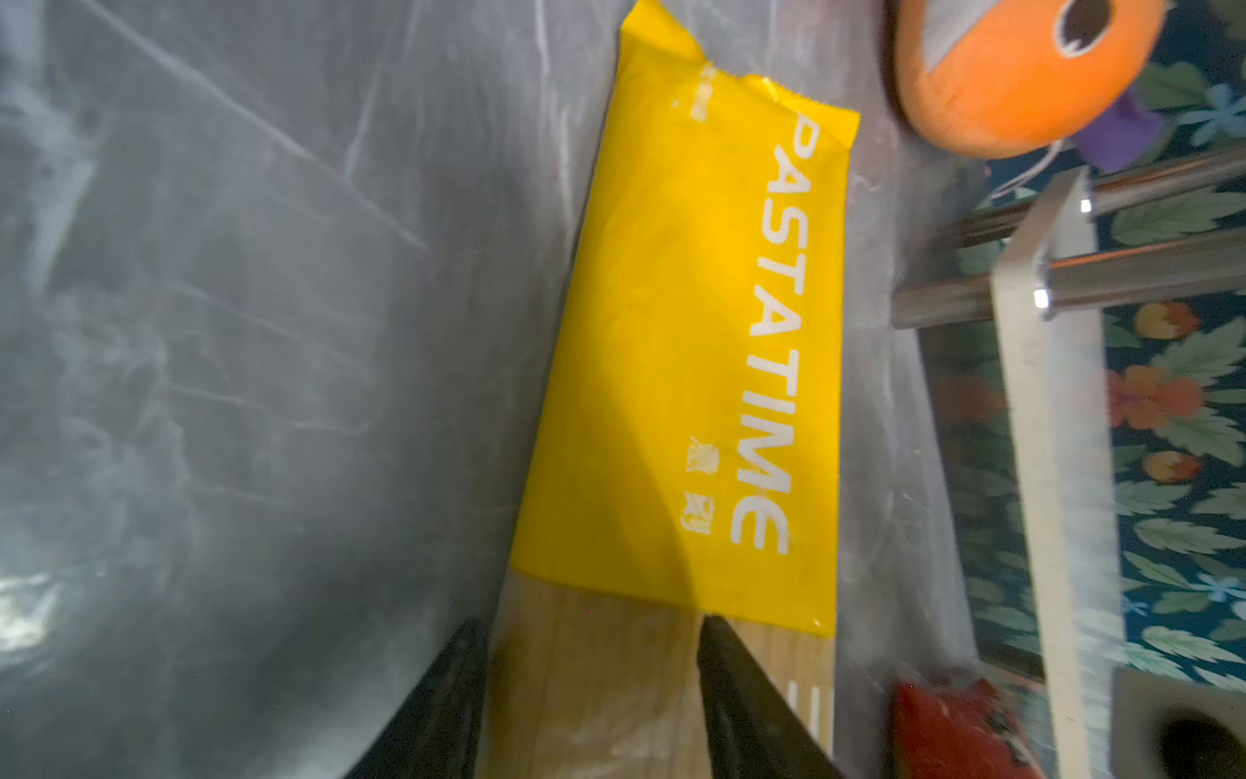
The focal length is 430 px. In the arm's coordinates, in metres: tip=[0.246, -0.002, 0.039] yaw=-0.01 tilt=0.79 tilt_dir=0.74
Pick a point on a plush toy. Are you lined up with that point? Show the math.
Plush toy: at (1010, 71)
Spot straight below the gripper: (594, 644)
Offset right in the picture ≈ 0.224 m
Offset up in the picture ≈ 0.199 m
Picture right, in the arm's axes = (cos(yaw), sin(yaw)) = (cos(-0.01), sin(-0.01)) = (1.000, -0.010)
Picture up, in the arm's axes = (-sin(yaw), cos(yaw)) = (0.010, 1.000)
Move = offset right * picture right + offset up * picture up = 0.224 * (1.000, -0.010) + 0.199 * (0.010, 1.000) = (0.226, 0.197) m
Target = tip + move = (0.246, -0.002) + (0.226, 0.197) = (0.472, 0.195) m
Length of the move = sqrt(0.226^2 + 0.197^2) = 0.300 m
Lined up (within 0.02 m)? 0.300 >= 0.02, so no
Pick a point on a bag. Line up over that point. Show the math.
Bag: at (681, 498)
Spot straight below the gripper: (594, 644)
Offset right in the picture ≈ 0.022 m
Offset up in the picture ≈ 0.028 m
Picture right, in the arm's axes = (cos(yaw), sin(yaw)) = (cos(-0.01), sin(-0.01)) = (1.000, -0.010)
Picture up, in the arm's axes = (-sin(yaw), cos(yaw)) = (0.010, 1.000)
Move = offset right * picture right + offset up * picture up = 0.022 * (1.000, -0.010) + 0.028 * (0.010, 1.000) = (0.022, 0.028) m
Target = tip + move = (0.246, -0.002) + (0.022, 0.028) = (0.268, 0.026) m
Length of the move = sqrt(0.022^2 + 0.028^2) = 0.036 m
Lined up before moving (within 0.02 m)? 0.036 >= 0.02, so no
